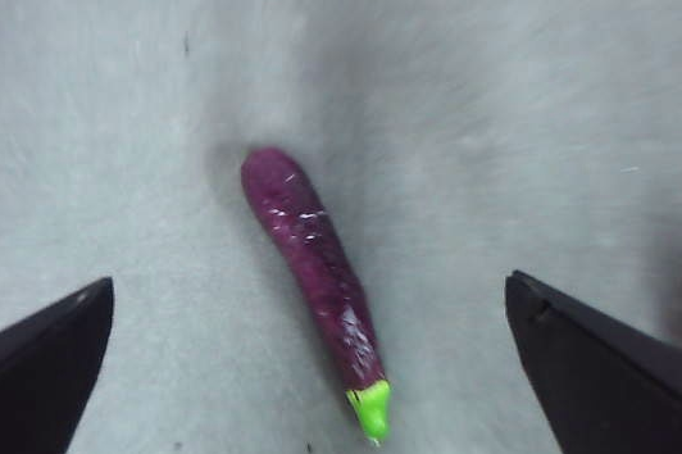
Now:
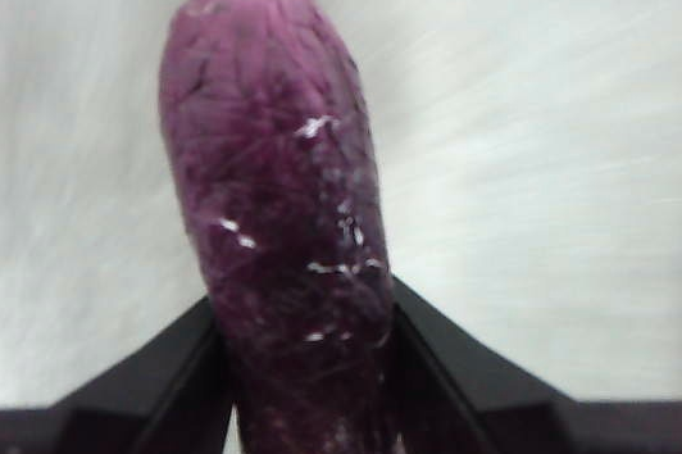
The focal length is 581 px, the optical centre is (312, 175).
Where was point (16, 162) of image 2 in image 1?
[208, 150]
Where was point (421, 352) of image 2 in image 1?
on the gripper
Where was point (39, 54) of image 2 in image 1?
[221, 94]
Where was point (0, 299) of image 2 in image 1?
[198, 222]
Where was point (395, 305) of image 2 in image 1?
on the gripper
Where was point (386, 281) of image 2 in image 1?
on the gripper
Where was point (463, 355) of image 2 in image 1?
on the gripper
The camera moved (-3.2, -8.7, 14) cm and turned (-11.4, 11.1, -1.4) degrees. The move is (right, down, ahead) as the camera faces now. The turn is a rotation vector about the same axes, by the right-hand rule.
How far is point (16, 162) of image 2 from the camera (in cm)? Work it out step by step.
Same point in image 1: (208, 150)
Lens distortion: small
Corrected for the turn = (208, 150) rotated by (11.4, -11.1, 1.4) degrees = (83, 22)
Shift in y = 22 - 162 = -140 px
Pixels from centre = 22 - 175 = -153 px
Depth = (focal length * move down - pixels from centre * move ahead) / shift = (581 * (-8.7) - (-153) * 14) / (-140) = (-5054.7 - (-2142)) / (-140) = -2912.7 / (-140) = 20.8 cm
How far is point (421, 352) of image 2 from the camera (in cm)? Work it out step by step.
Same point in image 1: it moves with the camera, so can't triangulate
Depth ~ 9.7 cm
